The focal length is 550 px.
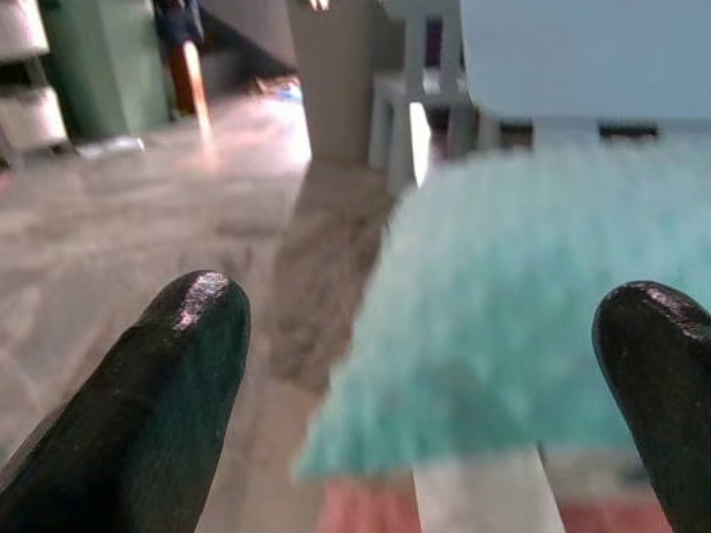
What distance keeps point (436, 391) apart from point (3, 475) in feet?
0.557

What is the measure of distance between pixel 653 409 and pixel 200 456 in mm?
69

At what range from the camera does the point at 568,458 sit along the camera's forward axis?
0.678 ft

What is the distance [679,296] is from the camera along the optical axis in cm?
8.6

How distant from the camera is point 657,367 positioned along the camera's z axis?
0.081 m

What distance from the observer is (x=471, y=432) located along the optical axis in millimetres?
206

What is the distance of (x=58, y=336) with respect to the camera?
1.040 m

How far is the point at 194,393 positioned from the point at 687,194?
26.8 centimetres

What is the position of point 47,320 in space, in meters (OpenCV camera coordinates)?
(-0.586, 0.104, 1.089)

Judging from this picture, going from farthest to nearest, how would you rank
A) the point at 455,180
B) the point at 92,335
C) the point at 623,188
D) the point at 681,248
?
1. the point at 92,335
2. the point at 455,180
3. the point at 623,188
4. the point at 681,248

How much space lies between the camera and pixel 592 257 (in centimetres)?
23.1

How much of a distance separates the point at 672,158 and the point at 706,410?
29.8 cm

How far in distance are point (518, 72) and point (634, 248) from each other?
0.733 feet

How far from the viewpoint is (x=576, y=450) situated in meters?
0.205

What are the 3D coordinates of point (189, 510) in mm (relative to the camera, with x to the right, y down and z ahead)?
(-23, 34, 78)

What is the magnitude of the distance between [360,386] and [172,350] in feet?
0.496

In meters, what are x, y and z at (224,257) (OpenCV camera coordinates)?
(-0.293, -0.020, 1.270)

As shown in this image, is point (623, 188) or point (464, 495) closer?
point (464, 495)

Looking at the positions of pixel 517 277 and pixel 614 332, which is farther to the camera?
pixel 517 277

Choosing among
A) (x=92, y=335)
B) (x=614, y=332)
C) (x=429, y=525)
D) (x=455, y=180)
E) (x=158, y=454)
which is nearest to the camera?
(x=158, y=454)

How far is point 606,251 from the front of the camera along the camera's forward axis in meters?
0.232

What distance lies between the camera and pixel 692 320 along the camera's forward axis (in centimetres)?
7.8
